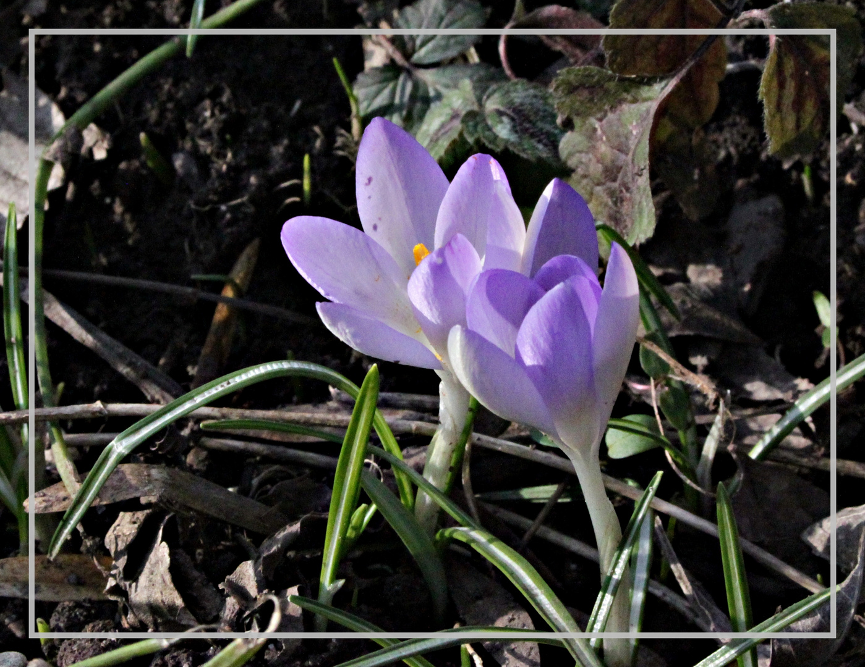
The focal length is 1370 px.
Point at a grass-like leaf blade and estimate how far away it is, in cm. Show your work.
Position in the image: (196, 402)
Opposite edges: (72, 500), (357, 389)
Size in the image = √((357 − 72)² + (500 − 389)²) = 306 px
Actual size ≈ 6.3 cm
Depth = focal length × actual size / size in the image = 1370 × 6.3 / 306 = 28.2 cm
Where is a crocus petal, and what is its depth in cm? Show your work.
Position in the image: (614, 329)
Opposite edges: (602, 426), (622, 249)
Size in the image = √((622 − 602)² + (426 − 249)²) = 178 px
Actual size ≈ 3.1 cm
Depth = focal length × actual size / size in the image = 1370 × 3.1 / 178 = 23.9 cm
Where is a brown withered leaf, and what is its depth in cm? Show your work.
Position in the image: (609, 145)
Opposite edges: (593, 67), (630, 242)
Size in the image = √((630 − 593)² + (242 − 67)²) = 179 px
Actual size ≈ 4.3 cm
Depth = focal length × actual size / size in the image = 1370 × 4.3 / 179 = 32.9 cm
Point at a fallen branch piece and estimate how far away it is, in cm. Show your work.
Position in the image: (173, 497)
Opposite edges: (38, 491), (287, 520)
Size in the image = √((287 − 38)² + (520 − 491)²) = 251 px
Actual size ≈ 5.5 cm
Depth = focal length × actual size / size in the image = 1370 × 5.5 / 251 = 30.0 cm
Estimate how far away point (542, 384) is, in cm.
23.7
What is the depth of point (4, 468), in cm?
31.3
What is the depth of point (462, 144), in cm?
34.7
